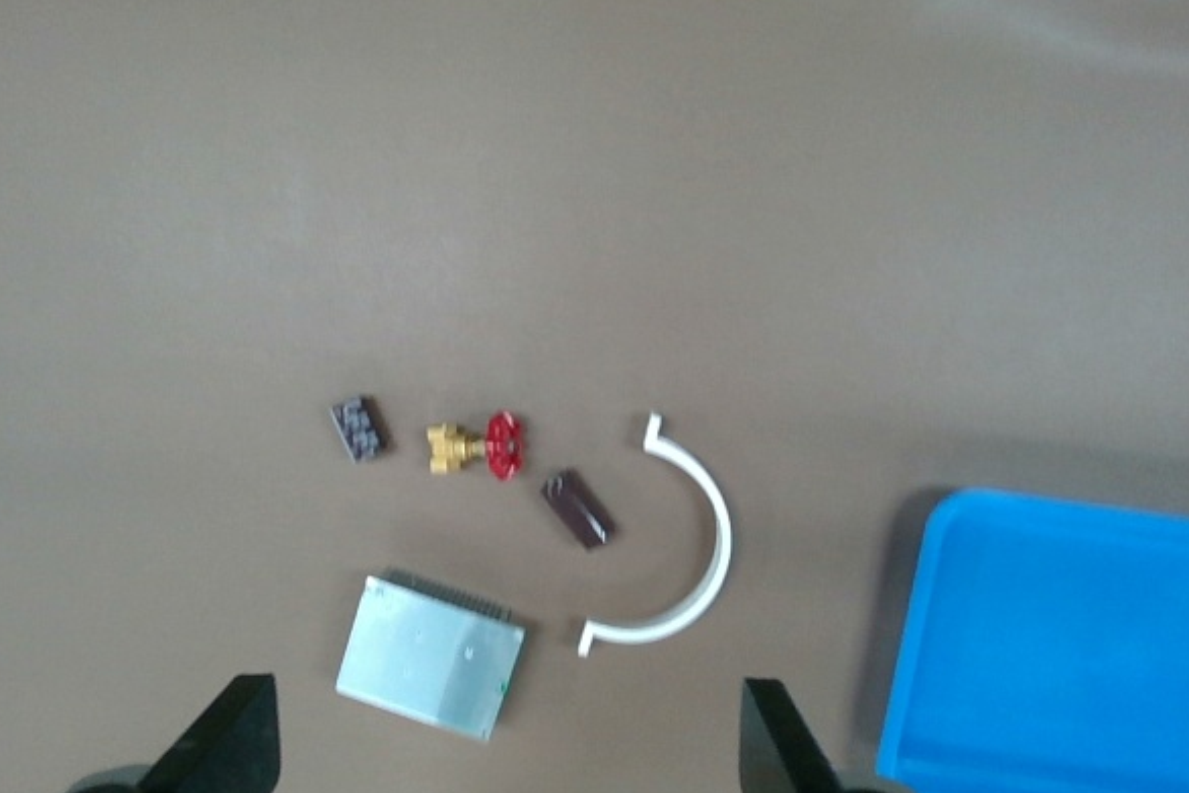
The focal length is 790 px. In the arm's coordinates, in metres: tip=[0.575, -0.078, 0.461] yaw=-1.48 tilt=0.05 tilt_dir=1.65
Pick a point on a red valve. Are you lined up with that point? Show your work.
Red valve: pixel (504, 441)
Going straight down, the gripper lands at: (576, 450)
Gap right in the picture ≈ -0.053 m
Gap up in the picture ≈ 0.013 m
Picture right, in the arm's axes = (cos(yaw), sin(yaw)) = (cos(-1.48), sin(-1.48)) = (0.091, -0.996)
Picture up, in the arm's axes = (-sin(yaw), cos(yaw)) = (0.996, 0.091)
Move = gap right × picture right + gap up × picture up = -0.053 × (0.091, -0.996) + 0.013 × (0.996, 0.091) = (0.008, 0.054) m
Goal = tip + move = (0.575, -0.078) + (0.008, 0.054) = (0.583, -0.024) m
Length of the move = √(0.008² + 0.054²) = 0.055 m
Lined up (within 0.02 m)? 0.055 ≥ 0.02, so no
